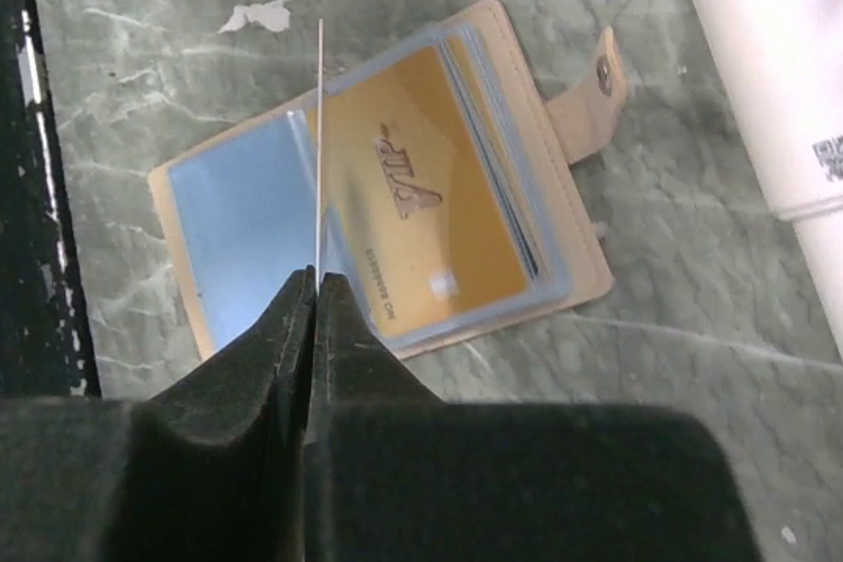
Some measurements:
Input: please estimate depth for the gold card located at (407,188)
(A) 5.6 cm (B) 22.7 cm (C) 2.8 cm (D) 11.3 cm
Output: (B) 22.7 cm
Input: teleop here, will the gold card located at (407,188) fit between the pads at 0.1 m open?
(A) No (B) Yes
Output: (B) Yes
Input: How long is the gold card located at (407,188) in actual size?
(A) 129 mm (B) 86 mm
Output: (B) 86 mm
